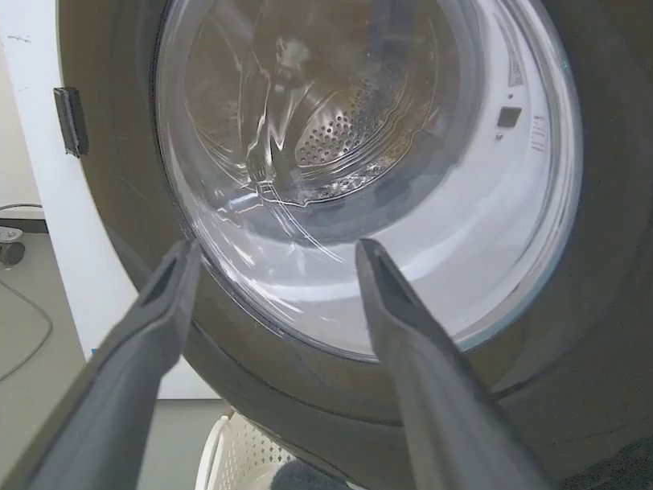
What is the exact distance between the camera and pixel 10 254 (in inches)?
33.48

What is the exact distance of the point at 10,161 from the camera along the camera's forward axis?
2.810 ft

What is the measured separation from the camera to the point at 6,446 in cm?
52.6

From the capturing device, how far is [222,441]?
44.4cm

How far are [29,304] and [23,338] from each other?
100mm

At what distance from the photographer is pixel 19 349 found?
2.193 ft

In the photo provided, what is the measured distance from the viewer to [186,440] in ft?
1.885

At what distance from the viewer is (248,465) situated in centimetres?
50.6

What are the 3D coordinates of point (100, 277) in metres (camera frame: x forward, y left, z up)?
(0.458, 0.278, -0.040)

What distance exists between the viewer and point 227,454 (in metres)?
0.456

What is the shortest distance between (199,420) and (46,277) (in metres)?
0.541

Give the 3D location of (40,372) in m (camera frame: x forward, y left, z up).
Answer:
(0.636, 0.496, -0.223)

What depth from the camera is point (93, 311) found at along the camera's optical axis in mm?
487

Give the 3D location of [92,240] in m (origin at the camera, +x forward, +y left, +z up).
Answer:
(0.429, 0.272, 0.004)
